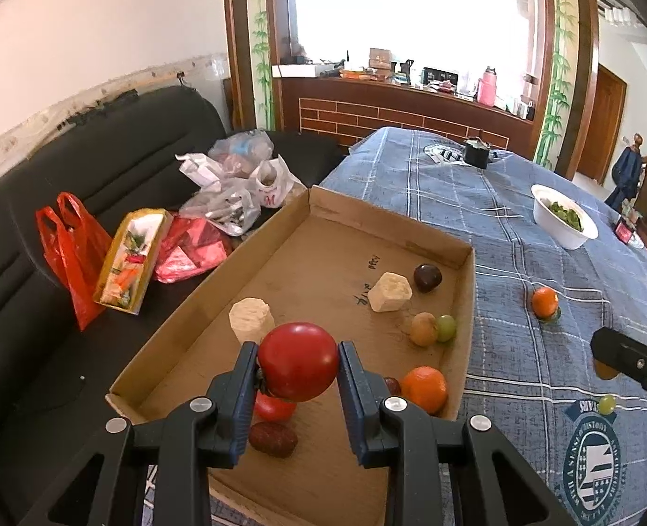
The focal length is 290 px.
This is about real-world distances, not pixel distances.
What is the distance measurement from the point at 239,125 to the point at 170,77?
0.506m

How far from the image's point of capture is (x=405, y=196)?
0.422 m

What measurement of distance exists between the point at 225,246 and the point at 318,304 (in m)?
0.559

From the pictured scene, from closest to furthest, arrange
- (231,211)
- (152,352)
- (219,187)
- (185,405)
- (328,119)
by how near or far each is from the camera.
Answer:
(185,405) → (152,352) → (231,211) → (219,187) → (328,119)

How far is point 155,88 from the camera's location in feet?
3.303

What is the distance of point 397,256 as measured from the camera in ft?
1.031

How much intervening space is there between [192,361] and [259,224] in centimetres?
70.5

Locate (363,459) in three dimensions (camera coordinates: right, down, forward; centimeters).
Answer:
(1.2, 5.3, 6.5)

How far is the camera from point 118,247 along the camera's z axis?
27.24 inches

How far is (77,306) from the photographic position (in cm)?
55.7

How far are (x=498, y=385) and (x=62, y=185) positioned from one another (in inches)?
42.75

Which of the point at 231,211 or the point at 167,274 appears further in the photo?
the point at 231,211

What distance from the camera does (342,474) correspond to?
0.501 ft

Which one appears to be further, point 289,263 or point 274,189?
point 274,189

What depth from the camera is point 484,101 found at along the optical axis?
0.948 meters

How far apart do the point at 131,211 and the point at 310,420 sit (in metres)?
0.925

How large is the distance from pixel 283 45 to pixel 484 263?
1394 mm

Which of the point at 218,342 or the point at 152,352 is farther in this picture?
the point at 218,342

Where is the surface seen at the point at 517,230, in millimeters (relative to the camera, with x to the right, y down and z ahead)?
(301, -52, 371)

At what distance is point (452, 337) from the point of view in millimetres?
231

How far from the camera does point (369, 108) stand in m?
1.130

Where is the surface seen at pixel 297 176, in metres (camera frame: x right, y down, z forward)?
(-0.093, -0.322, 1.039)

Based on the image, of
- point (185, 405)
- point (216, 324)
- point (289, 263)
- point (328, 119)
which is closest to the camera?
point (185, 405)
